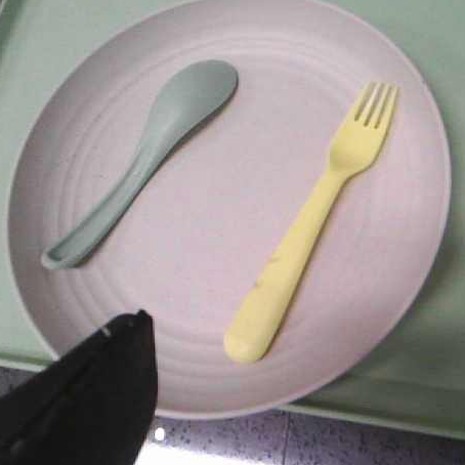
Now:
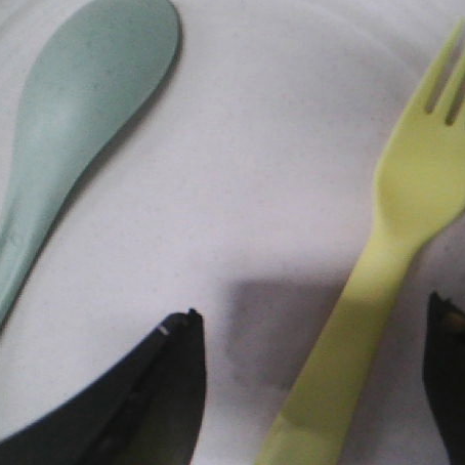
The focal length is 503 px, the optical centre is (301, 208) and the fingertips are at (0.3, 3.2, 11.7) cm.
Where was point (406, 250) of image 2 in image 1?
[341, 177]
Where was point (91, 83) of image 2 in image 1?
[192, 94]
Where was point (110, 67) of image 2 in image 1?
[203, 88]
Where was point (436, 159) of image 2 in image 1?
[358, 139]
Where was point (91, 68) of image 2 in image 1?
[194, 87]
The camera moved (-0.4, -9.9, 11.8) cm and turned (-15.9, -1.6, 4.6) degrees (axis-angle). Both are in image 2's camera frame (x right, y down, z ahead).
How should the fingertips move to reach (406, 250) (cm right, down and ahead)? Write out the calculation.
In image 1: (341, 177)
Lens distortion: small
With the camera's turn undone = (341, 177) rotated by (15.9, 1.6, -4.6) degrees = (349, 26)
Parallax in y = 26 − 250 = -224 px
Pixels from centre = 26 − 208 = -182 px
Depth = (focal length × move down − pixels from centre × move ahead) / parallax = (503 × (-9.9) − (-182) × 11.8) / (-224) = (-4979.7 − (-2147.6)) / (-224) = -2832.1 / (-224) = 12.6 cm
Right of the camera = (x − centre x) × depth / focal length = (406 − 301) × 12.6 / 503 = 2.6 cm
Down from the camera = (y − centre y) × depth / focal length = (250 − 208) × 12.6 / 503 = 1.1 cm
Offset = (right, down, depth) − fingertips = (2.6, 1.1, 12.6) − (0.3, 3.2, 11.7) = (2.3, -2.1, 0.9) cm
Is that point where the fingertips would close? no
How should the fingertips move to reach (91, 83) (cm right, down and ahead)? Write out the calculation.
In image 1: (192, 94)
Lens distortion: small
With the camera's turn undone = (192, 94) rotated by (15.9, 1.6, -4.6) degrees = (180, -56)
Parallax in y = -56 − 83 = -139 px
Pixels from centre = -56 − 208 = -264 px
Depth = (focal length × move down − pixels from centre × move ahead) / parallax = (503 × (-9.9) − (-264) × 11.8) / (-139) = (-4979.7 − (-3115.2)) / (-139) = -1864.5 / (-139) = 13.4 cm
Right of the camera = (x − centre x) × depth / focal length = (91 − 301) × 13.4 / 503 = -5.6 cm
Down from the camera = (y − centre y) × depth / focal length = (83 − 208) × 13.4 / 503 = -3.3 cm
Offset = (right, down, depth) − fingertips = (-5.6, -3.3, 13.4) − (0.3, 3.2, 11.7) = (-5.9, -6.5, 1.7) cm
Is that point where the fingertips would close? no
